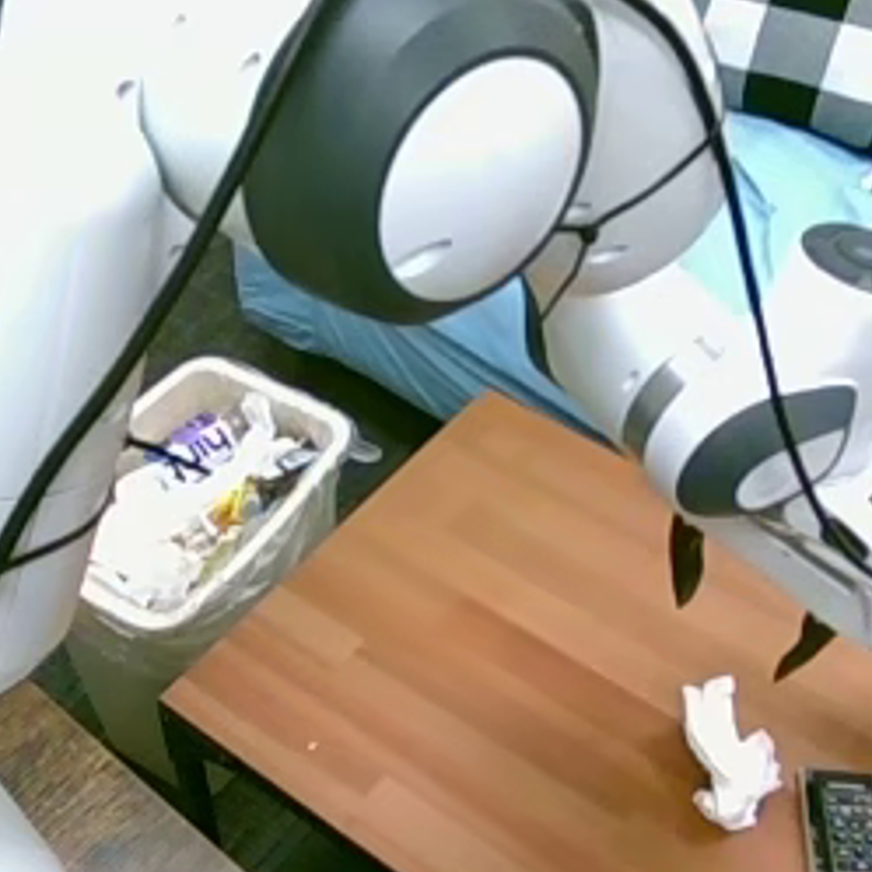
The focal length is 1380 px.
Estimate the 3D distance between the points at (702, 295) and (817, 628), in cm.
26.0
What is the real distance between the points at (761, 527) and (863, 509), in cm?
8.5
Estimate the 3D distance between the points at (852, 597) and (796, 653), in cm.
9.3
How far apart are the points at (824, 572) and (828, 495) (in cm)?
7.1
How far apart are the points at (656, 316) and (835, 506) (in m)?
0.16
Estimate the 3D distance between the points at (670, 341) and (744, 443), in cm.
6.8
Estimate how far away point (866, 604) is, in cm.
81.7
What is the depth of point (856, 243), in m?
0.71
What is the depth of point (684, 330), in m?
0.71
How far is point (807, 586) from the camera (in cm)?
85.2
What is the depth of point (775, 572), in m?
0.87
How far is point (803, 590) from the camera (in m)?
0.86
